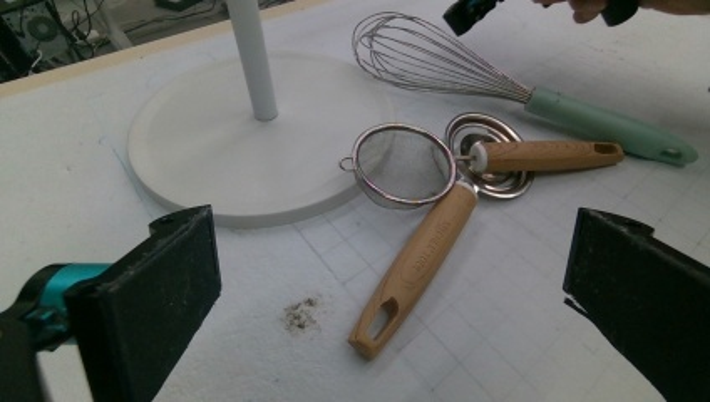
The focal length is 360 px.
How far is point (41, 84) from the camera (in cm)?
34.6
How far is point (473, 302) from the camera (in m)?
0.202
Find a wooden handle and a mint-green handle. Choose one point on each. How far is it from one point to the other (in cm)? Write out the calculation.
Wooden handle: pixel (416, 265), depth ≈ 19.6 cm
Mint-green handle: pixel (598, 124), depth ≈ 28.4 cm
Difference in the image plane ≈ 18.6 cm
Depth difference = 28.4 − 19.6 = 8.8 cm
Straight-line distance = √(difference in the image plane² + depth difference²) = √(18.6² + 8.8²) = 20.6 cm
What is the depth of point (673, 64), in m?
0.379
